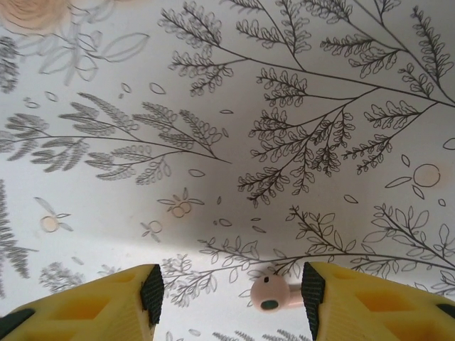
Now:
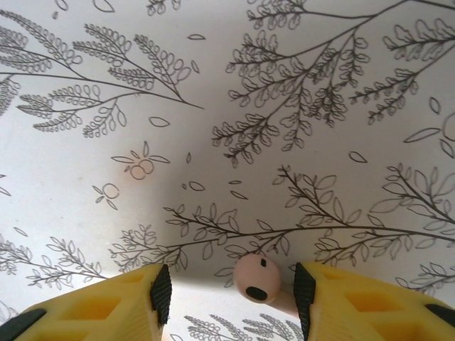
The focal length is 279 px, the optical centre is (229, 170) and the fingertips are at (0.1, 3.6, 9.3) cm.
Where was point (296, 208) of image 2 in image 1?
[304, 239]
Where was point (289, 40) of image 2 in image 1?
[295, 114]
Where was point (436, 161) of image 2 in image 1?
[410, 201]
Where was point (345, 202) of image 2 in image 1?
[343, 234]
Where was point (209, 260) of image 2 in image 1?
[234, 283]
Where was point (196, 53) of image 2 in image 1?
[226, 123]
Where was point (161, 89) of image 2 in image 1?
[199, 149]
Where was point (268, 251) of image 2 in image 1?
[283, 274]
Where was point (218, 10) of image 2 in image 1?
[243, 93]
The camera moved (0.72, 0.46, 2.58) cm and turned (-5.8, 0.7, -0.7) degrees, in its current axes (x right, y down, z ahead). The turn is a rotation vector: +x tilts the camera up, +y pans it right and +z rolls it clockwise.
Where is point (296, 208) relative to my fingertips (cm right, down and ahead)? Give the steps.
In image 1: (304, 239)
Lens distortion: small
Without the rotation = (304, 239) rotated by (5.8, -0.7, 0.7) degrees = (298, 210)
Disparity in x = 298 - 296 = 2 px, too small to triangulate
Estimated depth ≈ 8.8 cm
Right of the camera = (x - centre x) * depth / focal length = (296 - 229) * 8.8 / 279 = 2.1 cm
Down from the camera = (y - centre y) * depth / focal length = (208 - 170) * 8.8 / 279 = 1.2 cm
Offset = (right, down, depth) - fingertips = (2.1, 1.2, 8.8) - (0.1, 3.6, 9.3) = (2.0, -2.4, -0.5) cm
Between the fingers? no
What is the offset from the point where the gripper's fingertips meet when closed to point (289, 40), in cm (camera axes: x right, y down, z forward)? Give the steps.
In image 1: (295, 114)
Lens distortion: small
Without the rotation = (295, 114) rotated by (5.8, -0.7, 0.7) degrees = (294, 85)
Disparity in y = 85 - 40 = 45 px
Pixels from centre = 85 - 170 = -85 px
Depth = (focal length * move down - pixels from centre * move ahead) / disparity = (279 * 0.46 - (-85) * 2.58) / 45 = (128.34 - (-219.3)) / 45 = 347.64 / 45 = 7.7 cm
Right of the camera = (x - centre x) * depth / focal length = (289 - 229) * 7.7 / 279 = 1.7 cm
Down from the camera = (y - centre y) * depth / focal length = (40 - 170) * 7.7 / 279 = -3.6 cm
Offset = (right, down, depth) - fingertips = (1.7, -3.6, 7.7) - (0.1, 3.6, 9.3) = (1.6, -7.2, -1.6) cm
Between the fingers? no
